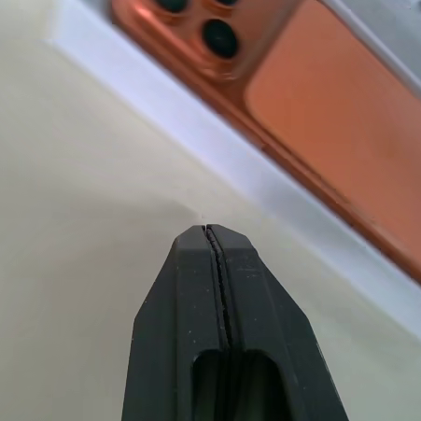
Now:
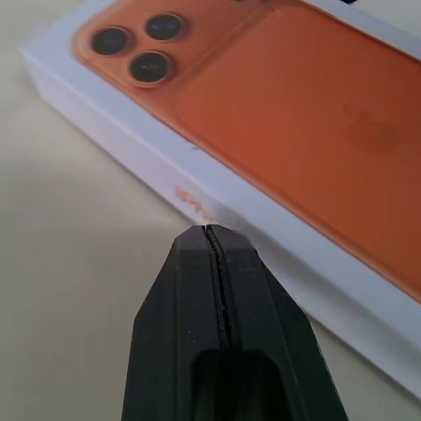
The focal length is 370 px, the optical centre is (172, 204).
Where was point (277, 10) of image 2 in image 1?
out of view
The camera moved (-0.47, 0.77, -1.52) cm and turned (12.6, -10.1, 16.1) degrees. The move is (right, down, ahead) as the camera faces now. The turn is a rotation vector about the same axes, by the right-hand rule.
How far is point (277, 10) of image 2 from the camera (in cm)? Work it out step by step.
In image 1: out of view, so can't triangulate
Depth: about 12.4 cm
